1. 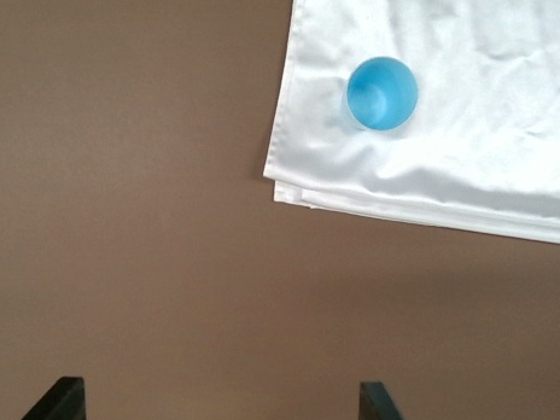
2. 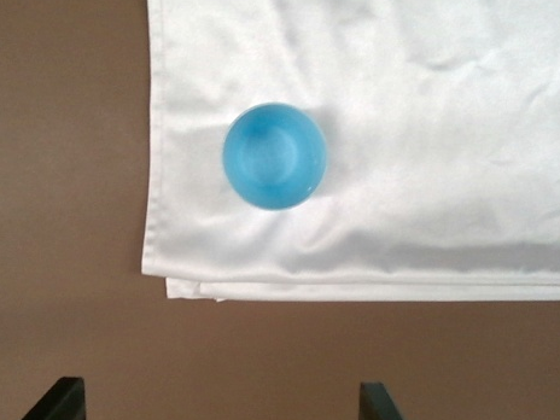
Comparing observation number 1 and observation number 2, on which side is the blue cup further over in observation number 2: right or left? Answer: left
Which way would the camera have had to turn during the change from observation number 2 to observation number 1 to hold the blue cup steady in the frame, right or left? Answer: right
